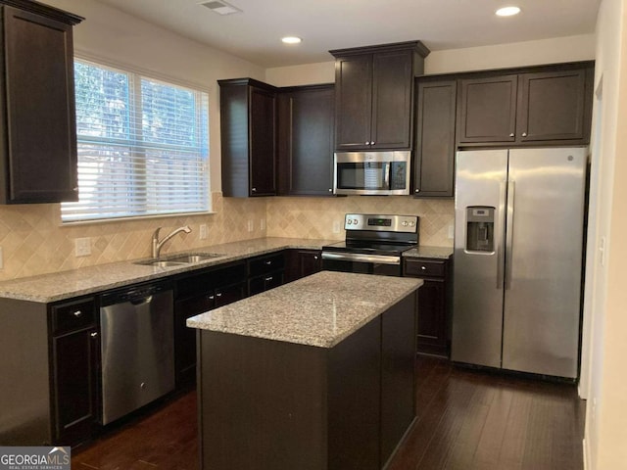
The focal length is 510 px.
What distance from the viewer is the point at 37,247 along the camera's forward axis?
10.4ft

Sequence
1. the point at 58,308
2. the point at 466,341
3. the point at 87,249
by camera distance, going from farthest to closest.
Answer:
the point at 466,341, the point at 87,249, the point at 58,308

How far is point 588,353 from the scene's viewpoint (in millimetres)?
3480

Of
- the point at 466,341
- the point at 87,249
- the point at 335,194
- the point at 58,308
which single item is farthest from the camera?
the point at 335,194

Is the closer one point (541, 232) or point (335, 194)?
point (541, 232)

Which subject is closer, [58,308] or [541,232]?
[58,308]

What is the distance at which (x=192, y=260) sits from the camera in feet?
13.7

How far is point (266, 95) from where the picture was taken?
16.4 feet

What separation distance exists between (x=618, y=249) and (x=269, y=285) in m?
3.13

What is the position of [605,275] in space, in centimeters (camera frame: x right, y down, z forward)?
(118, 16, 206)

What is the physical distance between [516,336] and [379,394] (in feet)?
6.24

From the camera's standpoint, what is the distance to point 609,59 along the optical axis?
96.3 inches

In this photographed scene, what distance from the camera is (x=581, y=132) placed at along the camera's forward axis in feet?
12.9

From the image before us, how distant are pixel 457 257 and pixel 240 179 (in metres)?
2.10

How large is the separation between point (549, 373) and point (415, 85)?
2.60m

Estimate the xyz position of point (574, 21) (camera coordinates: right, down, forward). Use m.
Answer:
(1.96, -1.61, 3.83)

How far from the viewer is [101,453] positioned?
2811 mm

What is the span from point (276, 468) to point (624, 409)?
1.41 meters

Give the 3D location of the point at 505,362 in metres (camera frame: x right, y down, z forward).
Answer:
(1.50, 1.00, 4.00)

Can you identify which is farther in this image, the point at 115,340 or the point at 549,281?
the point at 549,281

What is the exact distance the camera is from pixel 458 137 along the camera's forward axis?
4.37 metres

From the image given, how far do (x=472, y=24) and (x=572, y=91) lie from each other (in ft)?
3.06

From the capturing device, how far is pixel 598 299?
2518 mm
